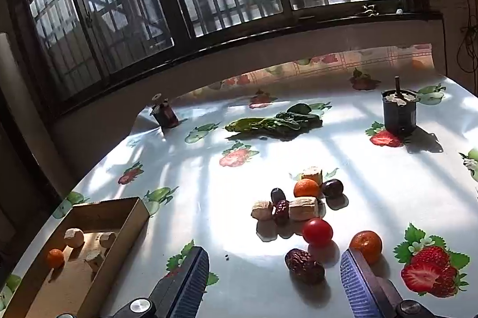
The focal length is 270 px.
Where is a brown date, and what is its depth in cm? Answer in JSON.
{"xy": [305, 266], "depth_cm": 24.4}
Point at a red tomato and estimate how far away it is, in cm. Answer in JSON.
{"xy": [318, 232], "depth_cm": 27.5}
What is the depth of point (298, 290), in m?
0.25
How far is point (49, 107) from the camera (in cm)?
157.5
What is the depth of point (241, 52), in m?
1.25
